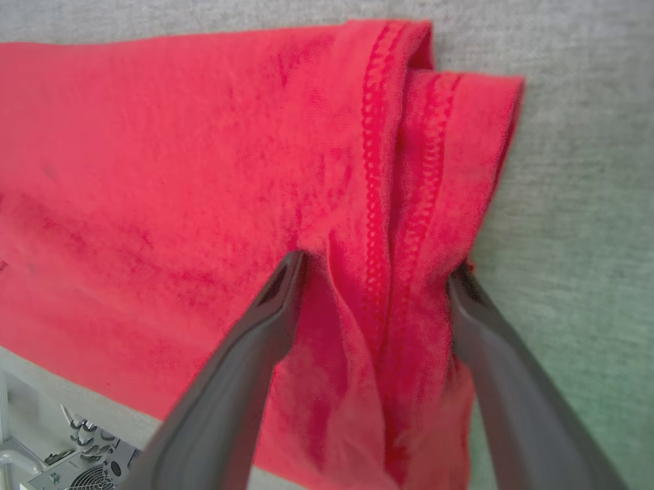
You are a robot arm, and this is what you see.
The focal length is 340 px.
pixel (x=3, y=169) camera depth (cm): 17.4
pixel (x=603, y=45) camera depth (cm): 6.4
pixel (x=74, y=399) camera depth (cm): 21.2
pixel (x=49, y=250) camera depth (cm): 16.1
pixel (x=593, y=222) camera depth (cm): 7.0
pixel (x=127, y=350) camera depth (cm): 16.0
